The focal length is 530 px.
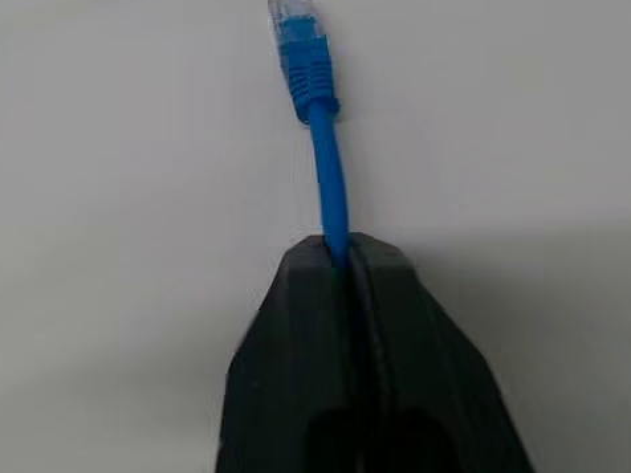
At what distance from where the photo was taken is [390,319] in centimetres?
6.9

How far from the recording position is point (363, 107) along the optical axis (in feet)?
0.40

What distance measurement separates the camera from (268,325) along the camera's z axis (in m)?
0.07

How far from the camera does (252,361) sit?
0.07 m

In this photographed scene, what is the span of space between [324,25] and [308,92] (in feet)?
0.12

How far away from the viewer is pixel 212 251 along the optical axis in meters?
0.11

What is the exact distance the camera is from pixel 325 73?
0.11 meters

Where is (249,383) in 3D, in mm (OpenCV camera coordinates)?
(-8, 18, 64)

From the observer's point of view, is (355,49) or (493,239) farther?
(355,49)

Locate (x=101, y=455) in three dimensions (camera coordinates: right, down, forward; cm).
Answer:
(-3.8, 3.9, 9.3)

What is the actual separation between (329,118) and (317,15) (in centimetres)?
4.4

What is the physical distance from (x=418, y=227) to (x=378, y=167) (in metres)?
0.02

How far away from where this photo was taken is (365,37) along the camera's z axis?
129 millimetres

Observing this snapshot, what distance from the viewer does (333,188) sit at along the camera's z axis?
0.09 meters

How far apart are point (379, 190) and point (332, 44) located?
0.04 m

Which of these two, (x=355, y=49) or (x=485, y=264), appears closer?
(x=485, y=264)
